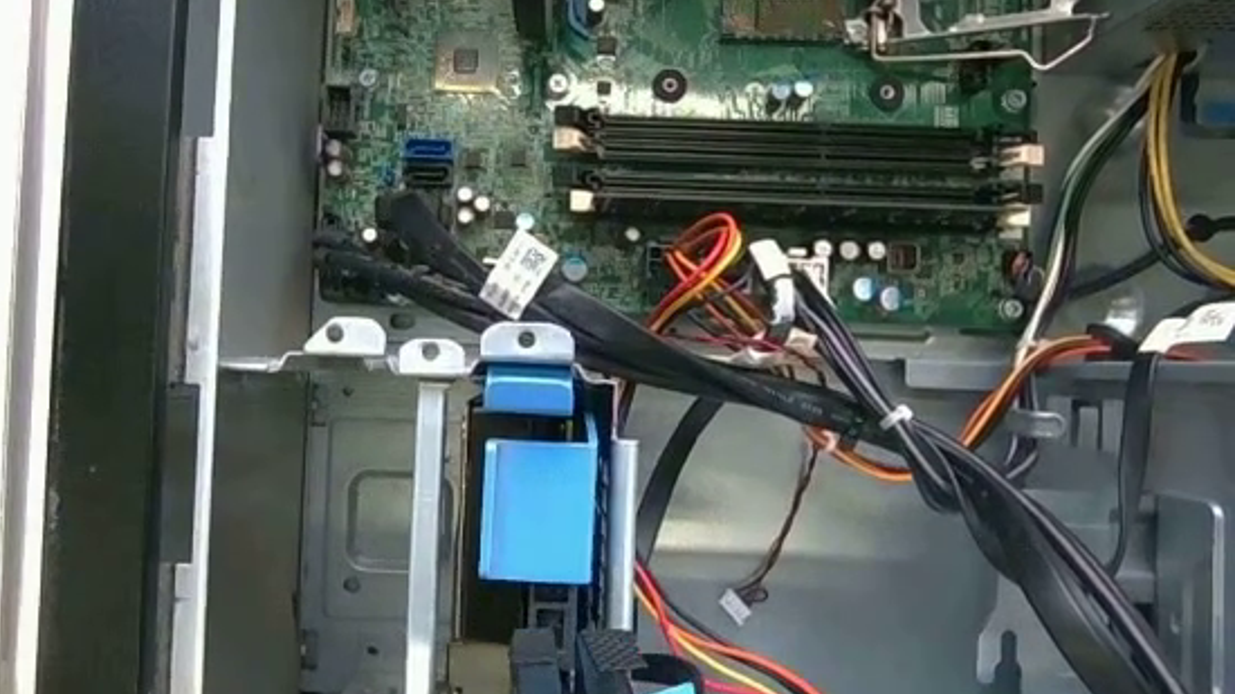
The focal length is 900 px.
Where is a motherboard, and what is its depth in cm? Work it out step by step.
Position in the image: (609, 32)
Endpoints: (328, 57), (1027, 57)
Size in the image = 1027 - 328 = 699 px
Real size ≈ 23.4 cm
Distance from the camera = focal length · real size / size in the image = 900 · 23.4 / 699 = 30.1 cm
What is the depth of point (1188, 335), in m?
0.23
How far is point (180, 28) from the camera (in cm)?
15.6
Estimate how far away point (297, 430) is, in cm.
30.8
